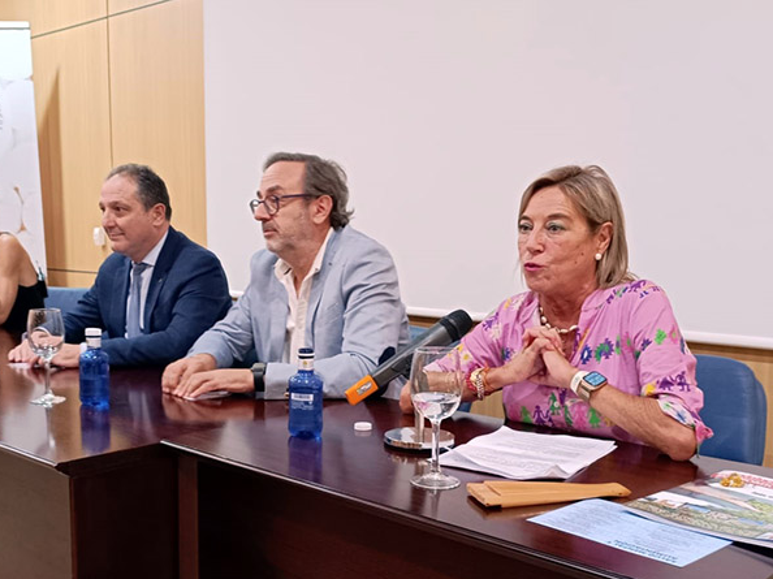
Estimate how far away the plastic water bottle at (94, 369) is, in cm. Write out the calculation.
Opposite edges: (94, 327), (94, 410)
Real size ~ 18.0 cm
Size in the image = 410 - 327 = 83 px
Focal length ~ 890 px
Distance = focal length * real size / size in the image = 890 * 18.0 / 83 = 193.0 cm
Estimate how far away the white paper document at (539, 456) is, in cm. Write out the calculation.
Opposite edges: (439, 462), (617, 446)
Real size ~ 29.9 cm
Size in the image = sqrt((617 - 439)**2 + (462 - 446)**2) = 179 px
Distance = focal length * real size / size in the image = 890 * 29.9 / 179 = 148.7 cm
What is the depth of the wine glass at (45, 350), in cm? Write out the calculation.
Opposite edges: (45, 308), (45, 406)
Real size ~ 22.4 cm
Size in the image = 406 - 308 = 98 px
Distance = focal length * real size / size in the image = 890 * 22.4 / 98 = 203.4 cm
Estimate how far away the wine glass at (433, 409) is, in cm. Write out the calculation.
Opposite edges: (439, 346), (431, 490)
Real size ~ 22.0 cm
Size in the image = sqrt((439 - 431)**2 + (490 - 346)**2) = 144 px
Distance = focal length * real size / size in the image = 890 * 22.0 / 144 = 136.0 cm
